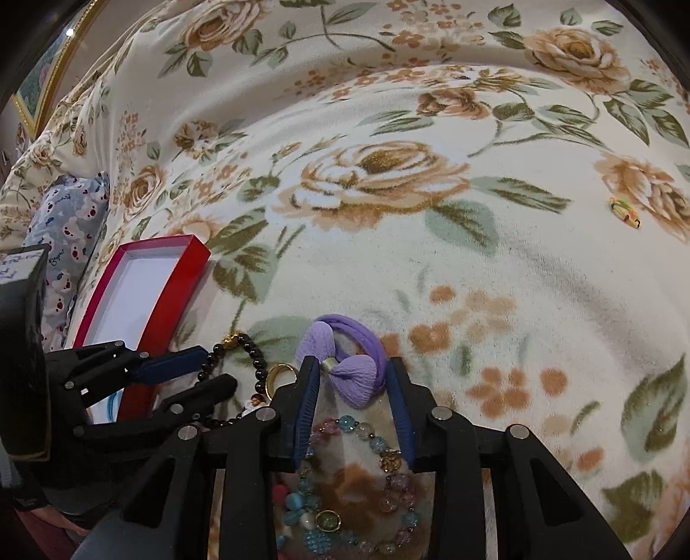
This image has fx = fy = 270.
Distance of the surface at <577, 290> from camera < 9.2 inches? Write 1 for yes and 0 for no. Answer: 1
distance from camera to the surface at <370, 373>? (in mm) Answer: 112 millimetres
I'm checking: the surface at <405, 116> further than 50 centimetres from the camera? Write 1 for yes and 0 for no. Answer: 0
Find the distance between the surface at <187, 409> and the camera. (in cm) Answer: 11.3 centimetres
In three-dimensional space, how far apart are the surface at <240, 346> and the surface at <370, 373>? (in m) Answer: 0.093 metres
